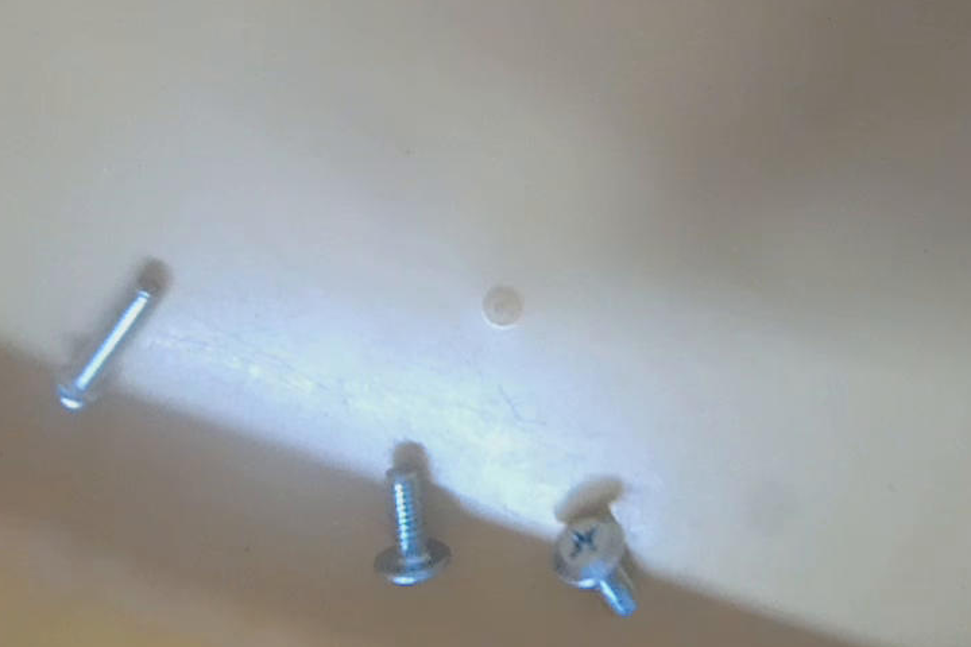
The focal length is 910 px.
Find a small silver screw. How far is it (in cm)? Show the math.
Pixel: (416, 557)
Endpoints: (388, 471), (419, 583)
Span in pixels = √((419 − 388)² + (583 − 471)²) = 116 px
True span ≈ 2.0 cm
Distance from the camera = focal length × true span ÷ span in pixels = 910 × 2.0 ÷ 116 = 15.7 cm
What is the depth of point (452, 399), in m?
0.14
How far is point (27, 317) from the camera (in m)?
0.14
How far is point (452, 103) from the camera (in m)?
0.13
